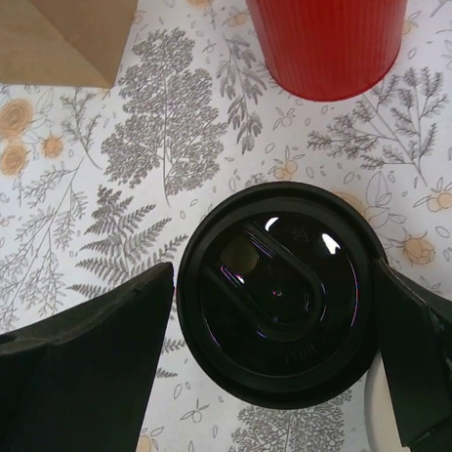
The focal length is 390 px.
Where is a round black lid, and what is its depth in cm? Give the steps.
Location: (275, 290)
Edge pixels: (271, 407), (285, 184)
Apparent span = sqrt((285 - 271)^2 + (407 - 184)^2) = 223 px
Physical span: about 8.8 cm
Distance = focal length * physical span / apparent span = 390 * 8.8 / 223 = 15.4 cm
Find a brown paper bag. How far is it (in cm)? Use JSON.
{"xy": [58, 34], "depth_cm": 26.6}
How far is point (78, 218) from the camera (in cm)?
30.4
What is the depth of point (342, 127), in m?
0.278
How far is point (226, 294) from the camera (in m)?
0.154
